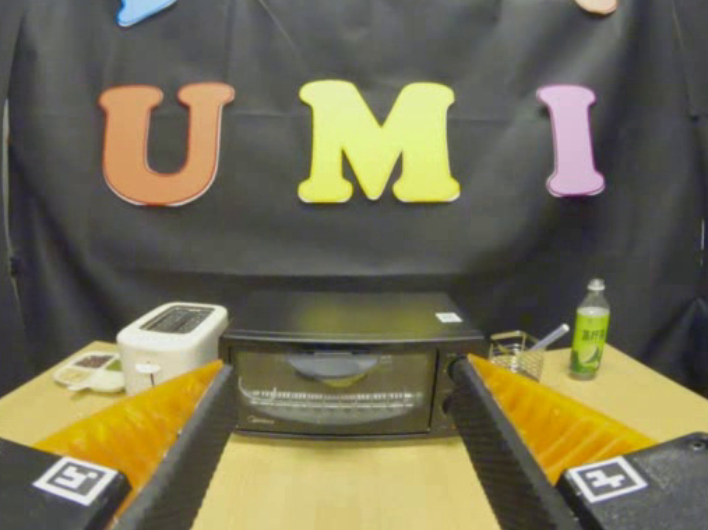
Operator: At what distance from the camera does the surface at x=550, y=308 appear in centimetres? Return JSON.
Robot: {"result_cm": 98.5}
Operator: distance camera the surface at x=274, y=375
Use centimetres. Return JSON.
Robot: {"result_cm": 54.1}
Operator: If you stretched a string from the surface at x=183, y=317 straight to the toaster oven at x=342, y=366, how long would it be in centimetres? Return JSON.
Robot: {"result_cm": 31.1}
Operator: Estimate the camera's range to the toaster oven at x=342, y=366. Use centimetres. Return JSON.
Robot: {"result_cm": 51.1}
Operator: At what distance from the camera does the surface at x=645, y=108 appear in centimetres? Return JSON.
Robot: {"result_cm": 91.5}
